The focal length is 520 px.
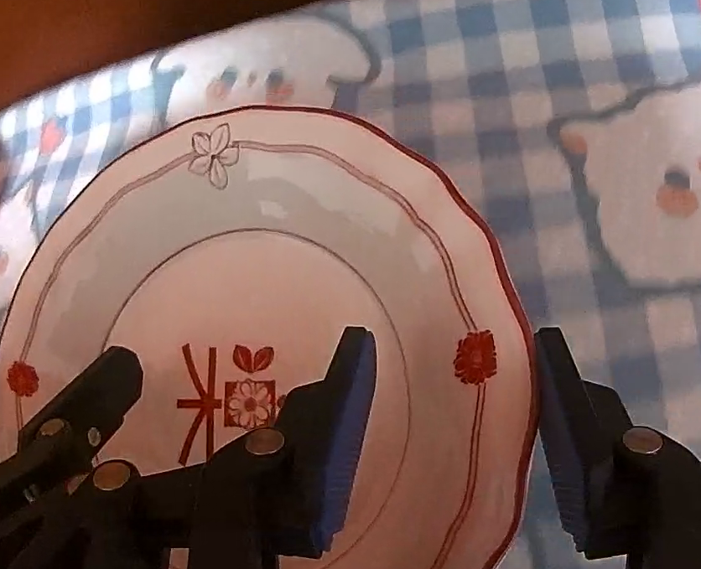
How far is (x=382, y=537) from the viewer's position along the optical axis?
0.355 feet

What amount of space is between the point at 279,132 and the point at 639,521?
12.8 centimetres

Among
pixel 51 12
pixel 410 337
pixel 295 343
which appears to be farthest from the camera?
pixel 51 12

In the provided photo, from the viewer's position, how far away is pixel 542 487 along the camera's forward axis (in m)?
0.118

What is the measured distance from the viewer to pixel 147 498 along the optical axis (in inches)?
2.97

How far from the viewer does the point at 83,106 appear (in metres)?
0.224

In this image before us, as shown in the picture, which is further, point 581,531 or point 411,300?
point 411,300

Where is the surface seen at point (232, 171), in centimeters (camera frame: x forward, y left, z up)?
(15.0, 3.6, 3.3)

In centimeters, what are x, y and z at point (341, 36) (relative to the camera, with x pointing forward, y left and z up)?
(19.0, 0.6, 9.8)

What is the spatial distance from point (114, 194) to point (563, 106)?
15.4 cm

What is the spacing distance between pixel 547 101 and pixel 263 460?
146mm

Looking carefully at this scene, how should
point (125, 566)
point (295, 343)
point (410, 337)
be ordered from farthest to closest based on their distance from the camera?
point (295, 343) > point (410, 337) > point (125, 566)

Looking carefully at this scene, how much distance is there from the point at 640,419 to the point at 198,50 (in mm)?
221

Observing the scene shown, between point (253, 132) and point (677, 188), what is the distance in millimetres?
131

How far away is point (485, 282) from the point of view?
10.7 centimetres

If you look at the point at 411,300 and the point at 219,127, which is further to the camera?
the point at 219,127

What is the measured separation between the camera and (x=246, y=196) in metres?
0.151

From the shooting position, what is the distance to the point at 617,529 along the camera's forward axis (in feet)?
0.205

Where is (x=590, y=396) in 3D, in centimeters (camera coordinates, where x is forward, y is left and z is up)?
(8.4, -4.2, -2.1)

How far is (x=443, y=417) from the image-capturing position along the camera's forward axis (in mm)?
105

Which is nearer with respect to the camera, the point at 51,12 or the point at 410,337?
the point at 410,337

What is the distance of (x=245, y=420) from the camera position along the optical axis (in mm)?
141

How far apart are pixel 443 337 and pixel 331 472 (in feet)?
0.143
